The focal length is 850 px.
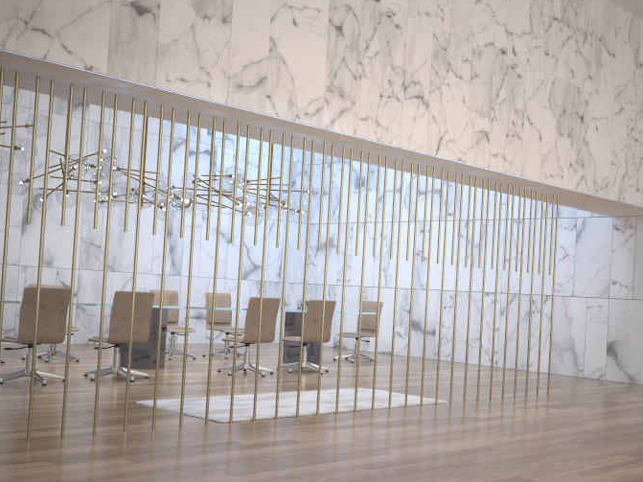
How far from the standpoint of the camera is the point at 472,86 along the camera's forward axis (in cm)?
871

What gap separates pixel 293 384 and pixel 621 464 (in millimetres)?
4762

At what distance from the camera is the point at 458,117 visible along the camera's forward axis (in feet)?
28.0

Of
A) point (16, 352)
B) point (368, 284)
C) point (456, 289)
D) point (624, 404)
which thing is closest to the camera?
point (456, 289)

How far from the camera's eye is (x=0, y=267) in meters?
13.6

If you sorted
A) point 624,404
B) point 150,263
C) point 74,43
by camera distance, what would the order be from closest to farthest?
point 74,43 → point 624,404 → point 150,263

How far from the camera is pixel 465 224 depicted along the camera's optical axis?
14.8 m

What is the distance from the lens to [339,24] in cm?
743

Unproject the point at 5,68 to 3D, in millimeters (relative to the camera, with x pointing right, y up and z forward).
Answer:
(-2133, 1164, 5953)

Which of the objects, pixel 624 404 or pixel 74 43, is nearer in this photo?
pixel 74 43

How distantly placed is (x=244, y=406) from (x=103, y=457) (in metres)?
2.50

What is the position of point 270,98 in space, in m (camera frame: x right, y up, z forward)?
(-0.40, 1.14, 6.90)

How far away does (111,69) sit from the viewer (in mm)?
5955

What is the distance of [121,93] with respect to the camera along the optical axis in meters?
6.48

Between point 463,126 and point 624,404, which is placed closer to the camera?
point 463,126

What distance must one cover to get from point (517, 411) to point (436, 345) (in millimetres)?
6565

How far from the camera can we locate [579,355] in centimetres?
1296

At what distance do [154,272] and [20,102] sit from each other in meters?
3.63

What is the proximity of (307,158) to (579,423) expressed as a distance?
431 inches

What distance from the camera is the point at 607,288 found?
1272 cm

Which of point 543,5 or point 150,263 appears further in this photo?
point 150,263

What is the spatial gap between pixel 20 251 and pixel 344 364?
5.43m

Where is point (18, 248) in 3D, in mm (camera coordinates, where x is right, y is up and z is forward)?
(-4764, -129, 13760)
